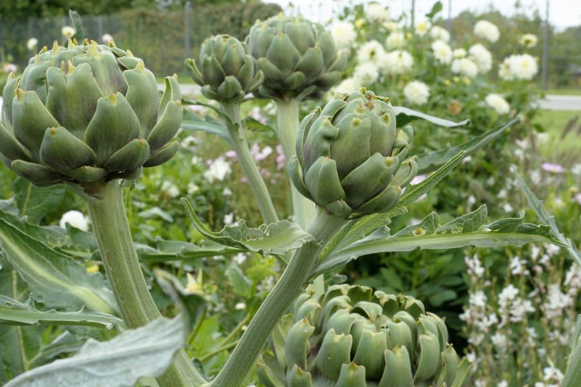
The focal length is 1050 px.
1. Please compute the straight-line distance between the artichoke @ (85,116) and the serrated leaf @ (440,237). Roughly is fine. Tell me briefly.
It comes to 22cm.
